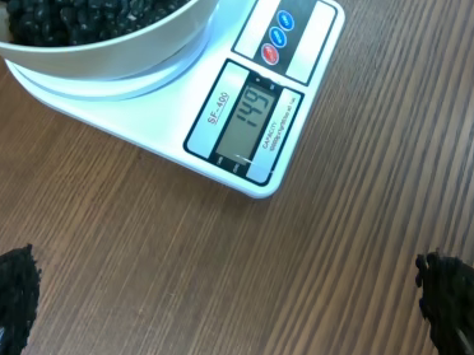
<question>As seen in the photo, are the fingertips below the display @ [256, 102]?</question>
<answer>Yes</answer>
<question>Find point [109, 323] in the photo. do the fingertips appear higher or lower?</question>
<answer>Higher</answer>
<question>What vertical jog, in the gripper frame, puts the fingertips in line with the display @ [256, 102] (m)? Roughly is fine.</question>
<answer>Down by 0.03 metres</answer>
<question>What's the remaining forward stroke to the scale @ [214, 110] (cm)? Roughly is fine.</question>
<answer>16 centimetres</answer>
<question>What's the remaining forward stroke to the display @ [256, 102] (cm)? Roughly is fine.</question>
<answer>17 centimetres</answer>
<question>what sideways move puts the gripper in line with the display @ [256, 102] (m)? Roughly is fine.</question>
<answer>Right by 0.01 metres</answer>
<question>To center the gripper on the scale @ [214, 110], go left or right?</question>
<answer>Left</answer>
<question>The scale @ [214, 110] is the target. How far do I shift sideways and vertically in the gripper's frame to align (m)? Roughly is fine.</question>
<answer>Left by 0.02 metres, then down by 0.03 metres</answer>
